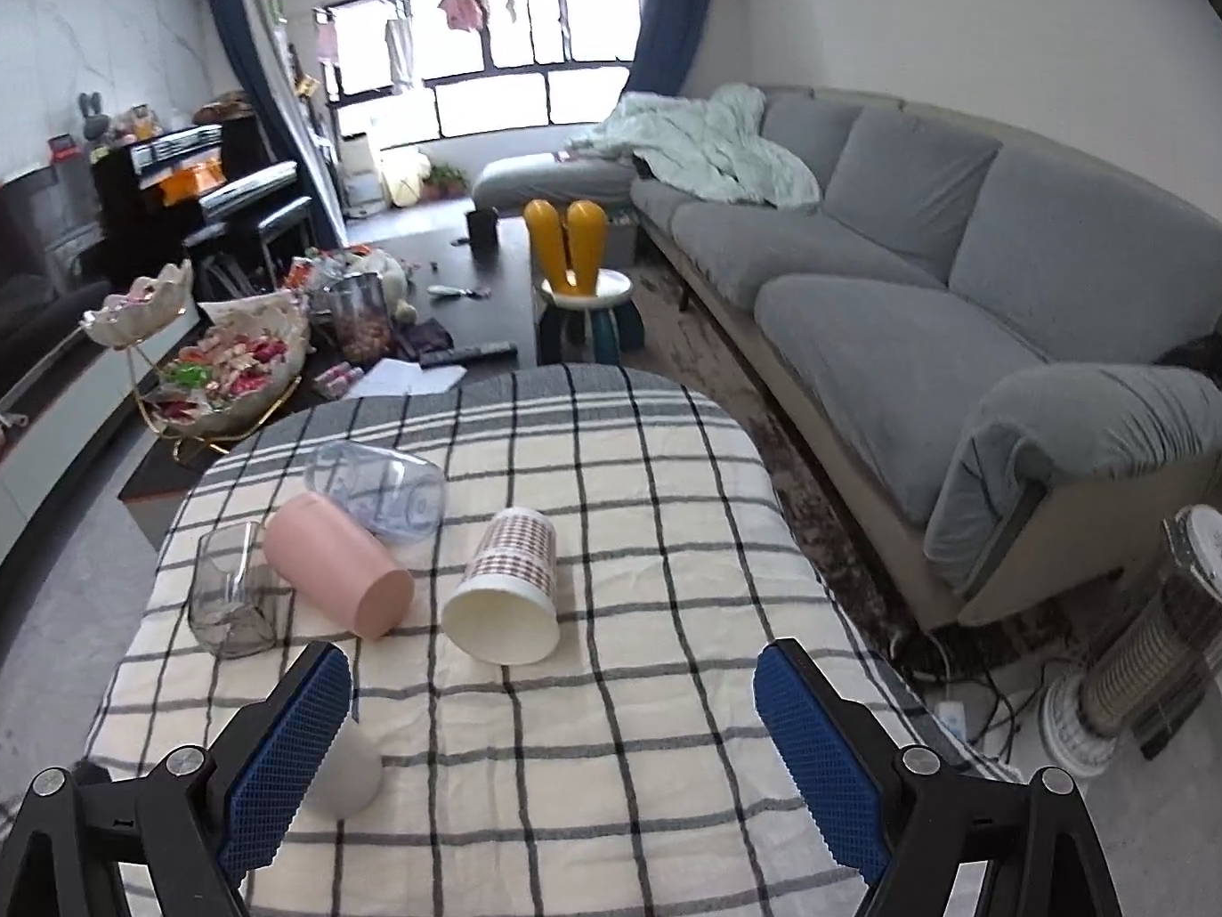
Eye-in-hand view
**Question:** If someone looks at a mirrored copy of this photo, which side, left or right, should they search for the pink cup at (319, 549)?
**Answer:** right

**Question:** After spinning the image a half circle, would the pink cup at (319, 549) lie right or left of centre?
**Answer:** right

